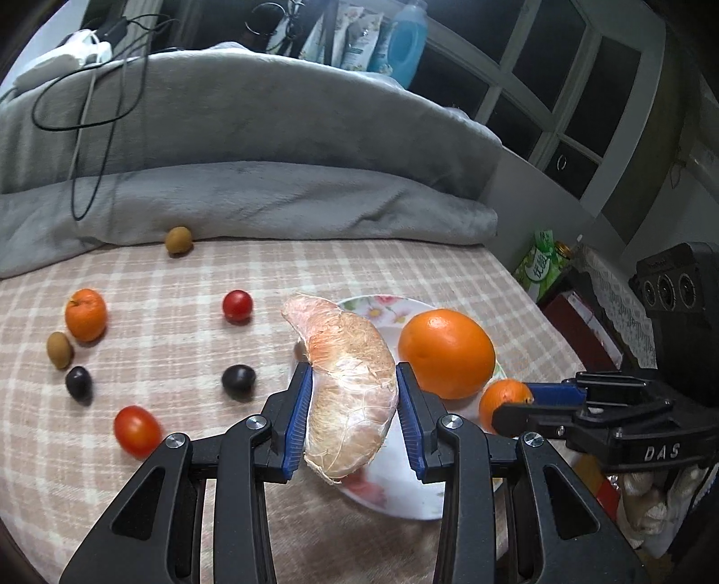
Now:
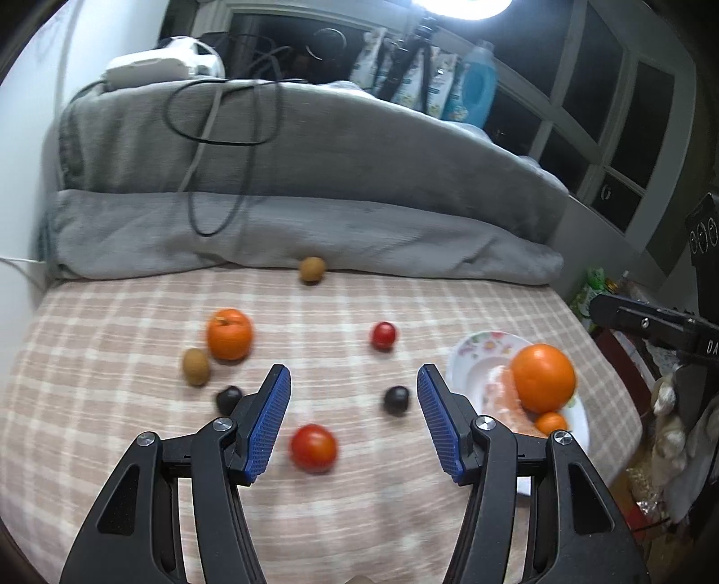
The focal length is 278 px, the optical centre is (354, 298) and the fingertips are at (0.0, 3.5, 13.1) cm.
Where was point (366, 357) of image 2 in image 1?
[217, 331]
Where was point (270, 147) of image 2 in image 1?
[139, 121]
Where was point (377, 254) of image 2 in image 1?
[249, 216]
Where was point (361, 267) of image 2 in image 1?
[233, 232]
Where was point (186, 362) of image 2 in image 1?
[49, 346]
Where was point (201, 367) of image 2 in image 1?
[60, 350]
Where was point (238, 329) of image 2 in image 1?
[88, 309]
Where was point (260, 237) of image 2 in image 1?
[128, 213]
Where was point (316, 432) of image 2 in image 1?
[135, 416]
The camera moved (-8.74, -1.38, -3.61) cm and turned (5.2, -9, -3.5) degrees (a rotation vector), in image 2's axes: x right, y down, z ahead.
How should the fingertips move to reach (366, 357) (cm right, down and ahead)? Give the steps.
Match in image 1: (217, 331)
Lens distortion: too large to triangulate
Estimated depth ~ 24.4 cm
Right of the camera = (x - centre x) * depth / focal length = (366 - 354) * 24.4 / 278 = 1.1 cm
Down from the camera = (y - centre y) * depth / focal length = (357 - 298) * 24.4 / 278 = 5.2 cm
Offset = (right, down, depth) - fingertips = (1.1, 5.2, 24.4) - (0.0, 3.5, 13.1) = (1.1, 1.7, 11.3) cm
Between the fingers? no
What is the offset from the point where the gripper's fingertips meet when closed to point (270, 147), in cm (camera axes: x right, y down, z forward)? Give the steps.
Match in image 1: (139, 121)
Lens distortion: too large to triangulate
Estimated depth ~ 25.7 cm
Right of the camera ~ -9.1 cm
Down from the camera ~ -16.3 cm
Offset = (right, down, depth) - fingertips = (-9.1, -16.3, 25.7) - (0.0, 3.5, 13.1) = (-9.1, -19.8, 12.6) cm
Between the fingers? no
